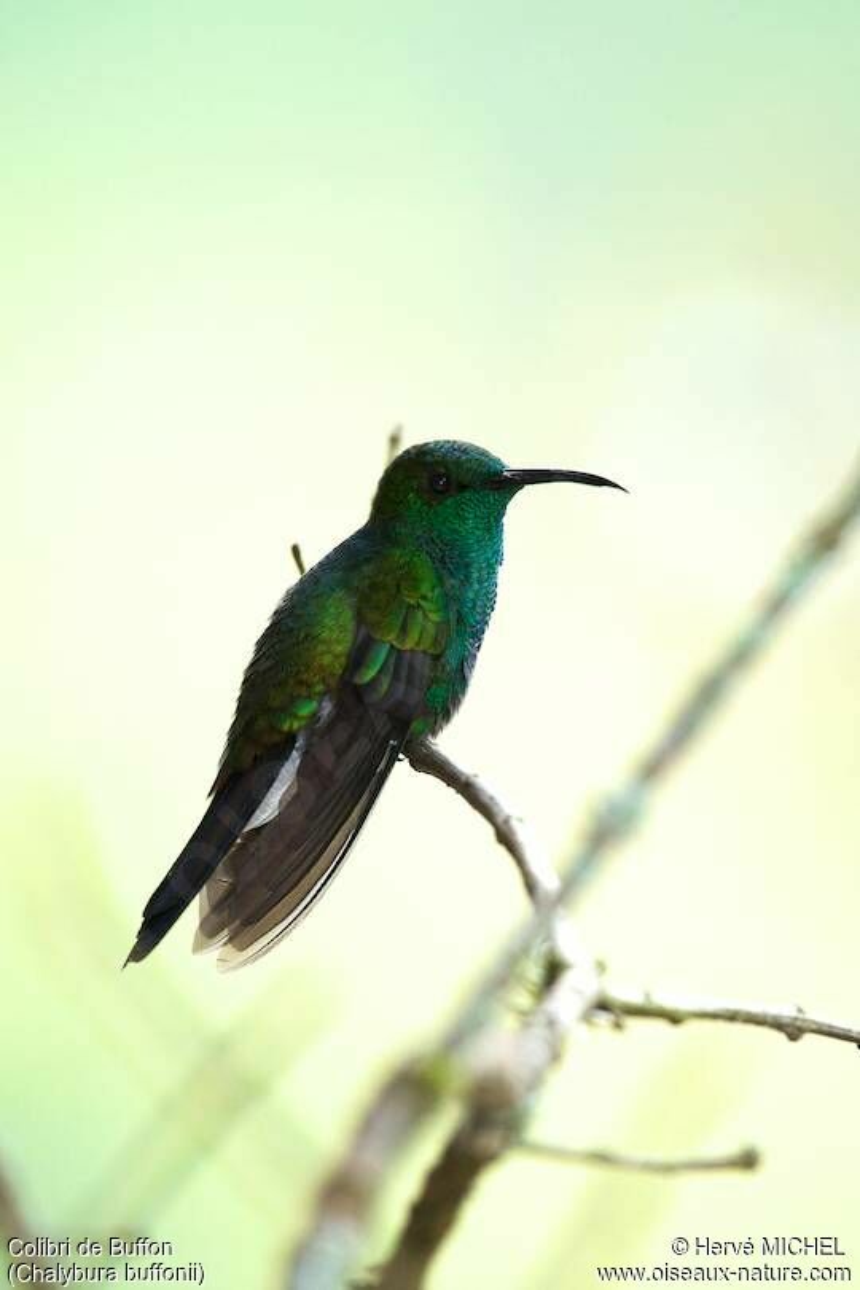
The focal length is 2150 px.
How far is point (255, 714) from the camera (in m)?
0.346
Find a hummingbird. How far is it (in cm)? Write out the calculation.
Pixel: (346, 698)
Endpoints: (136, 961), (489, 454)
Size in the image = √((489 − 136)² + (961 − 454)²) = 618 px
Actual size ≈ 10.0 cm
Depth = focal length × actual size / size in the image = 2150 × 10.0 / 618 = 34.8 cm
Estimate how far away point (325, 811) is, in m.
0.322
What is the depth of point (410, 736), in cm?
35.3
